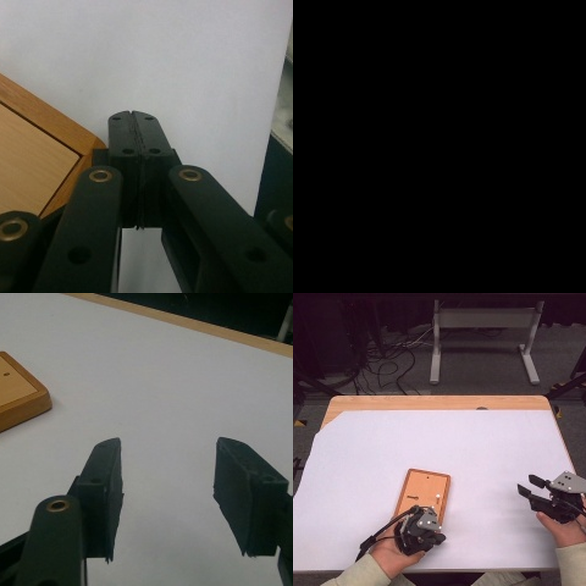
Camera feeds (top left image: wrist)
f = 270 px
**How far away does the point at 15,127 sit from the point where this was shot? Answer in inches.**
4 inches

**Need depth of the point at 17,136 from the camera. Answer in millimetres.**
98 millimetres

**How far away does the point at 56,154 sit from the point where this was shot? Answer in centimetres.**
10 centimetres

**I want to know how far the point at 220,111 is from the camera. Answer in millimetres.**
134 millimetres

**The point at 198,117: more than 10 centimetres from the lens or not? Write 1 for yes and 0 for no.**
1

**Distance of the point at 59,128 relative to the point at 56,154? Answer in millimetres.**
10 millimetres

